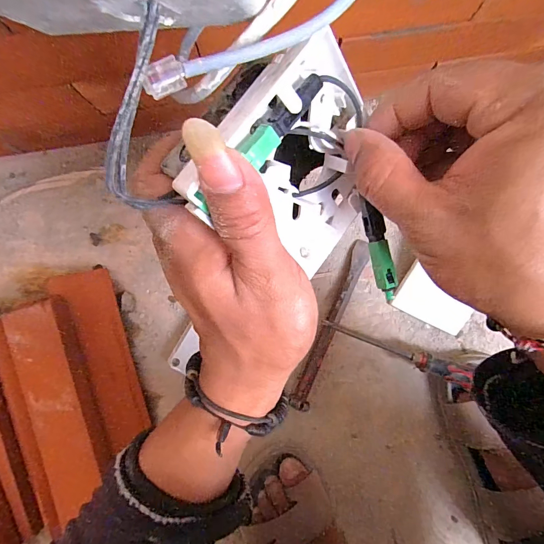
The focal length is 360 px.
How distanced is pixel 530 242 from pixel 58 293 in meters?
0.387

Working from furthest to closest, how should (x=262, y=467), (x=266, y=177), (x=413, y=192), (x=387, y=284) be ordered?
(x=262, y=467) > (x=387, y=284) > (x=266, y=177) > (x=413, y=192)

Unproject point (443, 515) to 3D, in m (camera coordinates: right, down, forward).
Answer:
(0.205, 0.291, 0.428)

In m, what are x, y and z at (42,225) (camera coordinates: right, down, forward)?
(-0.269, -0.054, 0.420)

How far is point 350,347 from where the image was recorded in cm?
42.4

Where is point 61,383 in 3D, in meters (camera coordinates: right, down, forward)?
(-0.209, 0.111, 0.357)

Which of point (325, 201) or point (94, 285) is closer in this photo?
point (325, 201)

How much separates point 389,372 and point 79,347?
34.4 cm

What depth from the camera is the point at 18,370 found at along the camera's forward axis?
0.365m

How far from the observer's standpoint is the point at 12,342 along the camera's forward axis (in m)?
0.365

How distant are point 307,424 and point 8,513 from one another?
327 millimetres

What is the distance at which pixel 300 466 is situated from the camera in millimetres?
405

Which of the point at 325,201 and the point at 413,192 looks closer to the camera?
the point at 413,192

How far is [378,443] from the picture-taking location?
1.405ft

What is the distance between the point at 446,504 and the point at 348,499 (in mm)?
118

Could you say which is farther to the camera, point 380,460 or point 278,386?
point 380,460

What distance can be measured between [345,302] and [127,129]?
33.2 cm

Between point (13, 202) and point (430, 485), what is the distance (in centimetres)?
59.3

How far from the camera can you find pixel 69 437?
1.160ft

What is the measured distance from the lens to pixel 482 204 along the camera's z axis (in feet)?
0.405

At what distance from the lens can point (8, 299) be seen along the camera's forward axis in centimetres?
42.3

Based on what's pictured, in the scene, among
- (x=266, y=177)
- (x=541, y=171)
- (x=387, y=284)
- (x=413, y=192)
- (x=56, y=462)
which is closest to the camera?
(x=541, y=171)

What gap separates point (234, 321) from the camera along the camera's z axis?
15.3 centimetres
